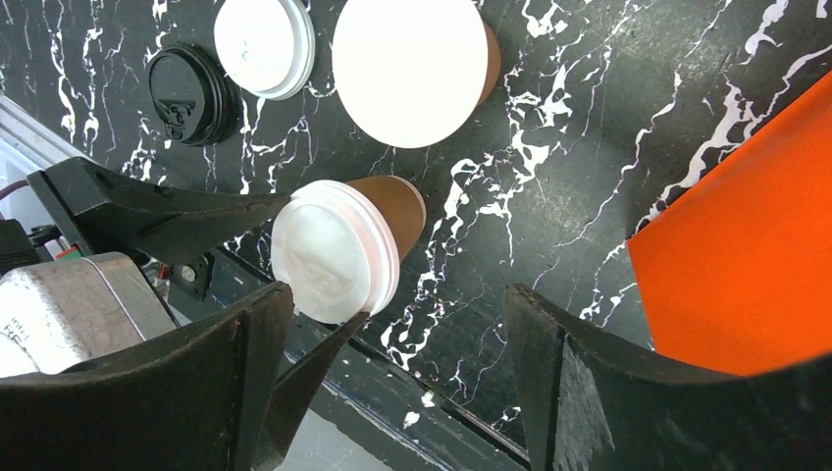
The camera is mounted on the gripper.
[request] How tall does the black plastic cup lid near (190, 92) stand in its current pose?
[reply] 2.8 centimetres
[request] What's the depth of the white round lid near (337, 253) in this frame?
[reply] 24.6 centimetres
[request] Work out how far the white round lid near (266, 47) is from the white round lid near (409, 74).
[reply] 17.8 centimetres
